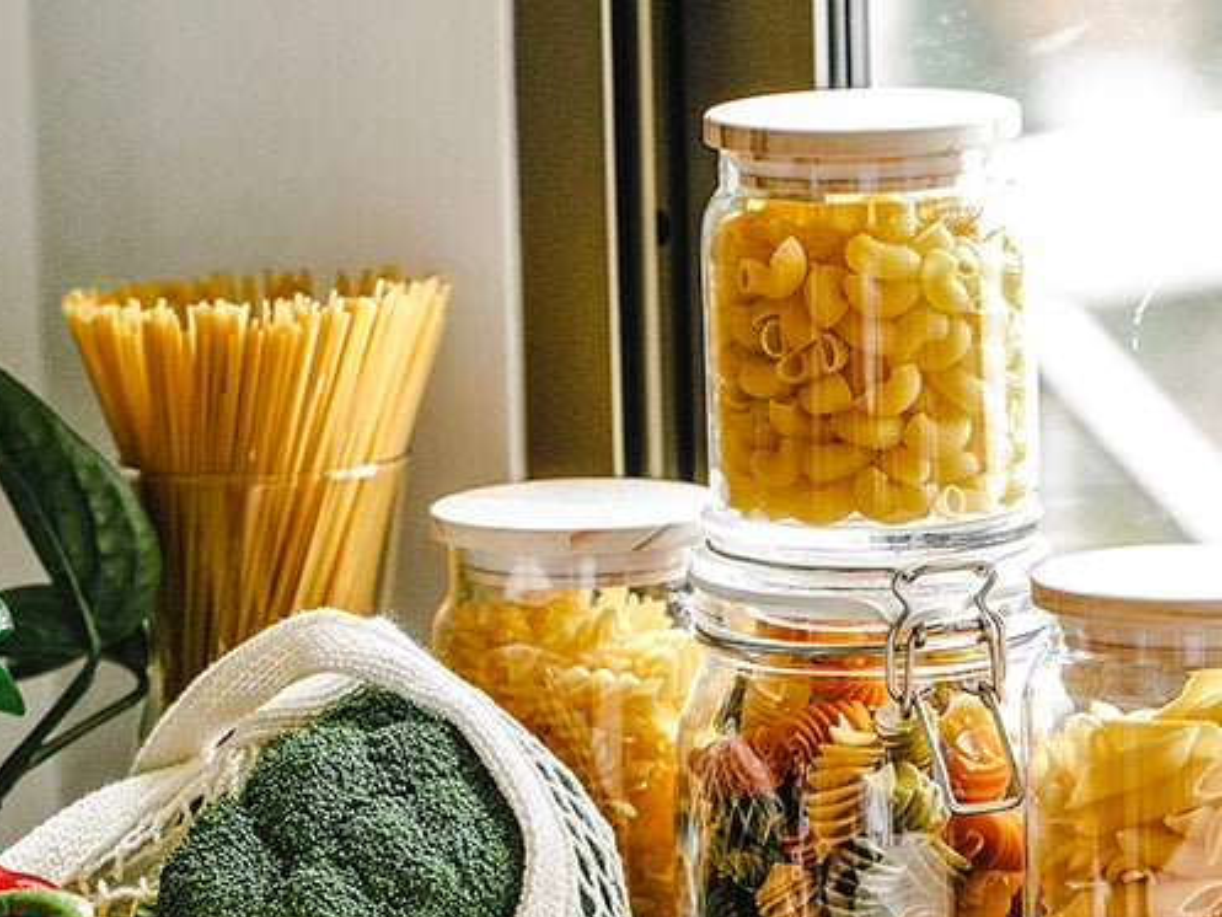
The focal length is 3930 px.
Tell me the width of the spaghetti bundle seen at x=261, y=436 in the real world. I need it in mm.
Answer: About 117mm across.
